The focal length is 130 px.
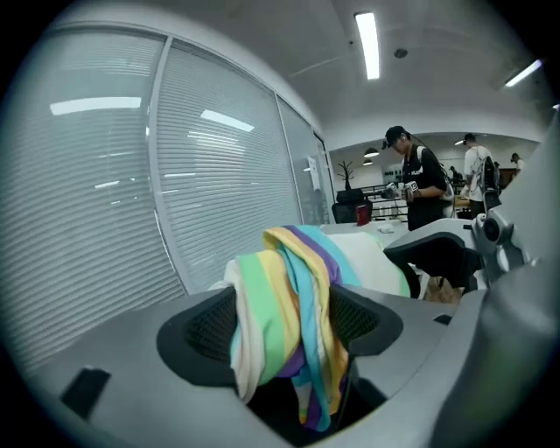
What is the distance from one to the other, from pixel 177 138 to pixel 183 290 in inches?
24.07

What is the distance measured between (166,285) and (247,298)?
51.4 centimetres

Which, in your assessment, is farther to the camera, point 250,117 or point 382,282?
point 250,117

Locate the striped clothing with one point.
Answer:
(284, 298)

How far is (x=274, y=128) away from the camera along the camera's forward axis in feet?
3.23

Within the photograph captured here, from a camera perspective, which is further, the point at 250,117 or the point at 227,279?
the point at 250,117

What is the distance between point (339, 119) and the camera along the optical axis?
7.785 ft

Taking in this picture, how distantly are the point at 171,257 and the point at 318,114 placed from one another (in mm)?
3457

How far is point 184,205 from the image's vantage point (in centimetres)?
44.7

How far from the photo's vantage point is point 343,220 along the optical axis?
155.8 cm

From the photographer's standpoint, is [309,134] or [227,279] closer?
[227,279]

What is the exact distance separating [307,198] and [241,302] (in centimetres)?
141.6

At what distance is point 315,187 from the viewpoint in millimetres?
1672

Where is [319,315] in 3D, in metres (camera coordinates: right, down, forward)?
(0.026, 0.060, 0.073)

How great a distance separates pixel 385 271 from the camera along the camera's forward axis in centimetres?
12.1

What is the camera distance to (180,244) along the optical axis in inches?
16.83

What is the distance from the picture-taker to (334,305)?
7.3cm

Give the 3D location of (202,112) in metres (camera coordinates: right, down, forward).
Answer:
(-0.382, -0.543, 0.481)
